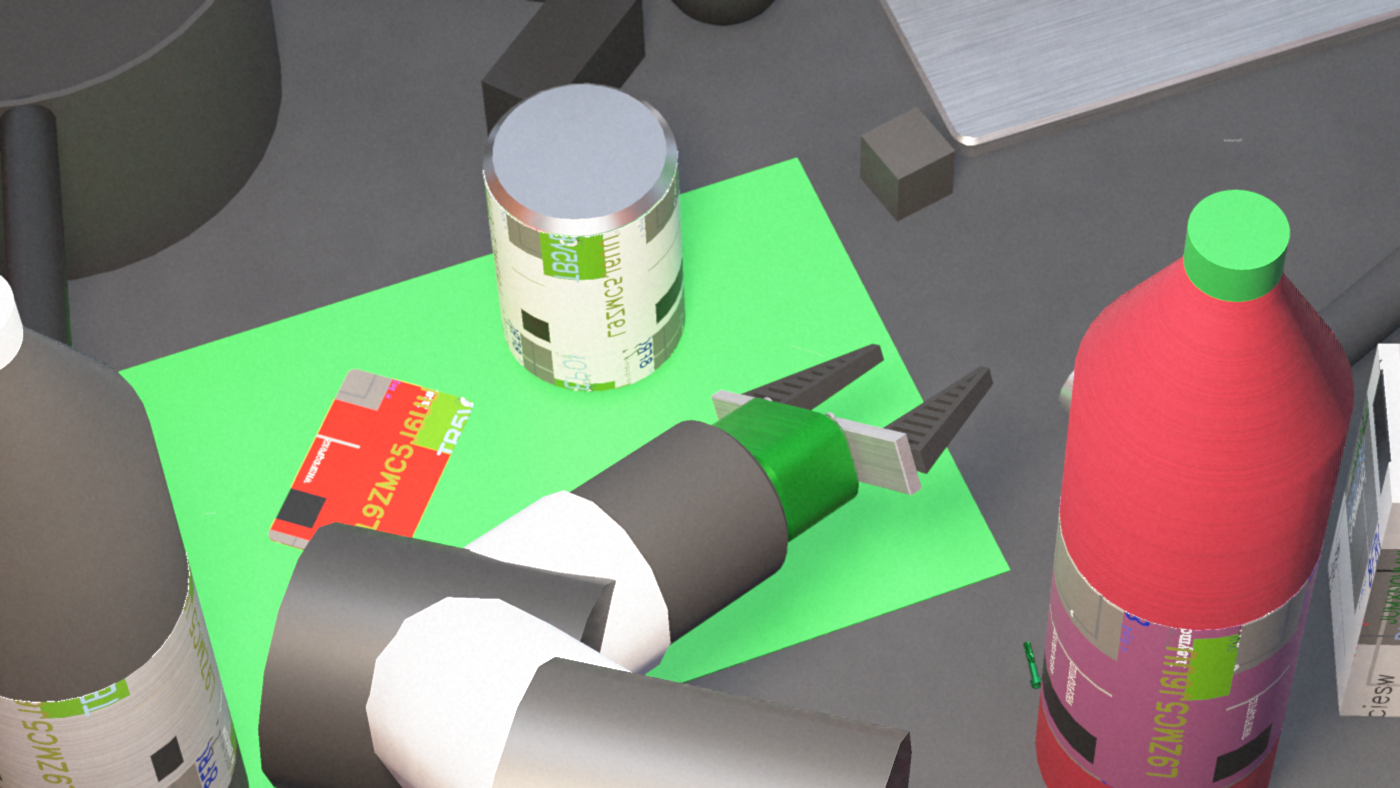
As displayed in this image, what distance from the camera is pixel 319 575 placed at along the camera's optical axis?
1.12 metres

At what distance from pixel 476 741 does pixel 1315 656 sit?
42.4 centimetres

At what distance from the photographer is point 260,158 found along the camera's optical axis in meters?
1.45

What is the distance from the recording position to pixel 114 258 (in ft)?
4.64

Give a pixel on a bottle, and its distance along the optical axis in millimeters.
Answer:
(1191, 515), 1073 millimeters

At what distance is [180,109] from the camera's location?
1.37 m

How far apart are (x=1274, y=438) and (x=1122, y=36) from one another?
438 millimetres

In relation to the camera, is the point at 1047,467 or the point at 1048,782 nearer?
the point at 1048,782

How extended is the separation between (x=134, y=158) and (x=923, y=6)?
344 millimetres

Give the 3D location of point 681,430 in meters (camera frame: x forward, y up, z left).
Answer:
(1.196, -0.013, 0.006)

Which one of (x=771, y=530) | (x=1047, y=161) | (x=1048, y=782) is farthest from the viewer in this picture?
(x=1047, y=161)

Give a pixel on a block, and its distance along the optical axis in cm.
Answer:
(907, 164), 140.6 cm

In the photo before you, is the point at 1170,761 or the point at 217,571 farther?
the point at 217,571

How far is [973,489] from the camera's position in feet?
4.42

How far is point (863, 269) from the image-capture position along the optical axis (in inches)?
55.53

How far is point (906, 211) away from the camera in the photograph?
142.2cm

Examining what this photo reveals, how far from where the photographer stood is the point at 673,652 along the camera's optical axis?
1307 mm

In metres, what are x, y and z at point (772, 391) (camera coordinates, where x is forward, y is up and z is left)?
(1.274, 0.001, -0.027)

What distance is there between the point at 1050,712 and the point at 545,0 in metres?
0.43
